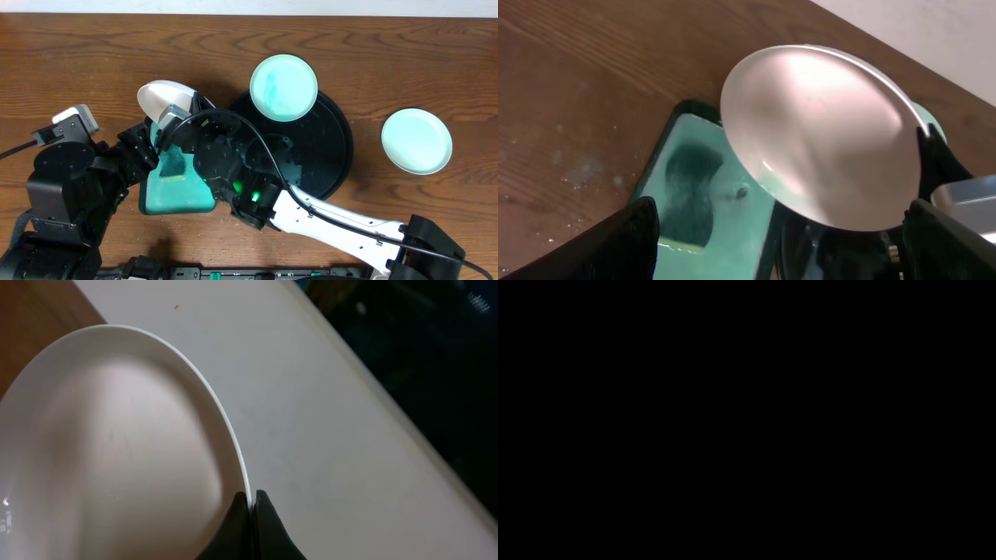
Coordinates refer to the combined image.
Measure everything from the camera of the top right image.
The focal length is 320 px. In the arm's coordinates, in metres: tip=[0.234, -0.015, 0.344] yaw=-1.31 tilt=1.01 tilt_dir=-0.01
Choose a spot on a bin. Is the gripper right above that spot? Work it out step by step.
Bin: pixel (690, 169)
Going straight down, the gripper lands at: (660, 259)
Error right in the image ≈ 0.020 m
Error up in the image ≈ 0.110 m
Image right, in the arm's axes = (cos(yaw), sin(yaw)) = (cos(-1.31), sin(-1.31)) = (0.258, -0.966)
Image up, in the arm's axes = (-sin(yaw), cos(yaw)) = (0.966, 0.258)
Move = error right · image right + error up · image up = 0.020 · (0.258, -0.966) + 0.110 · (0.966, 0.258) = (0.111, 0.009) m
New position = tip + move = (0.234, -0.015) + (0.111, 0.009) = (0.345, -0.006) m
Length of the move = √(0.111² + 0.009²) = 0.111 m
Lined up (within 0.02 m)? 0.111 ≥ 0.02, so no
